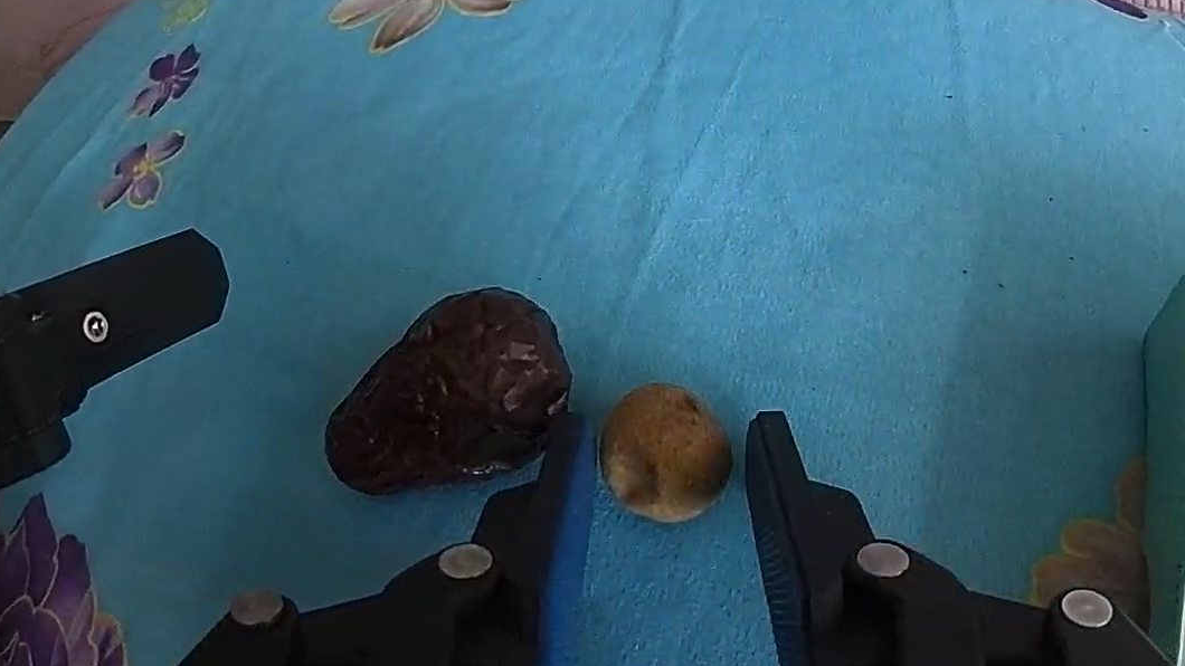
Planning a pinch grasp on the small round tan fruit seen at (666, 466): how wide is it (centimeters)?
Approximately 2.3 cm

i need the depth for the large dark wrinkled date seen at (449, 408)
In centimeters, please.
Approximately 11.7 cm

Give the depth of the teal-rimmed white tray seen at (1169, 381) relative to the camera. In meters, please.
Approximately 0.104 m

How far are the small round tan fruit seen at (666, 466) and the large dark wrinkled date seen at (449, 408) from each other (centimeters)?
Approximately 4.0 cm

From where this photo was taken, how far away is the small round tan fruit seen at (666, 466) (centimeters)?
Approximately 11.3 cm

